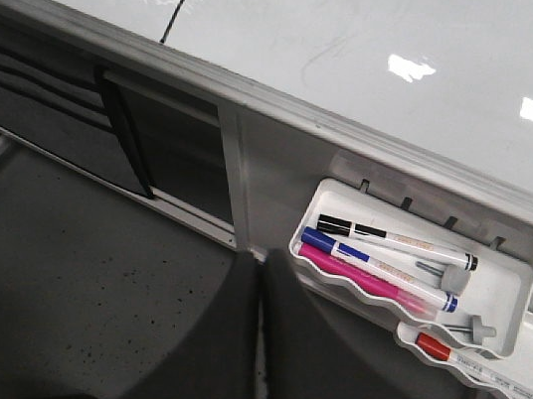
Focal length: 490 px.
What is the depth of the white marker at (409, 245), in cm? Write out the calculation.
Physical span ~ 14.0 cm
Edges: (318, 221), (477, 264)
Apparent span = sqrt((477 - 318)**2 + (264 - 221)**2) = 165 px
Depth = focal length * physical span / apparent span = 490 * 14.0 / 165 = 41.6 cm
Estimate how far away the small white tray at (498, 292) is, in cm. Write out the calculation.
Physical span ~ 8.6 cm
Edges: (394, 313), (433, 224)
Apparent span = sqrt((433 - 394)**2 + (313 - 224)**2) = 97 px
Depth = focal length * physical span / apparent span = 490 * 8.6 / 97 = 43.4 cm
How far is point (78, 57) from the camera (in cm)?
50.5
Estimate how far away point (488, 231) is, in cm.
40.7
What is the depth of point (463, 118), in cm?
29.7
